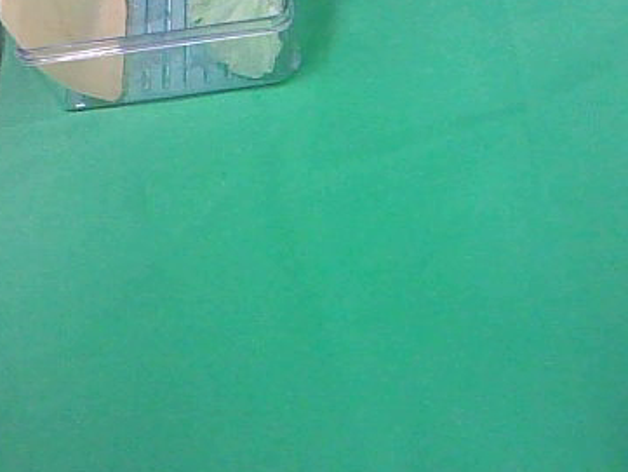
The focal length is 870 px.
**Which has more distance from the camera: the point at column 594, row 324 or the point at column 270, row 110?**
the point at column 270, row 110

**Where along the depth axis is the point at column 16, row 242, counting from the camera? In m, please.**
0.401 m

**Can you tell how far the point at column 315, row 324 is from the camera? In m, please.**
0.362 m

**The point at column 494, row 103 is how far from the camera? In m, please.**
0.412 m

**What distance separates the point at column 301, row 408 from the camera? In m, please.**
0.345 m

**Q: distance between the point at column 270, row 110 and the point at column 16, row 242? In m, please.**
0.135 m

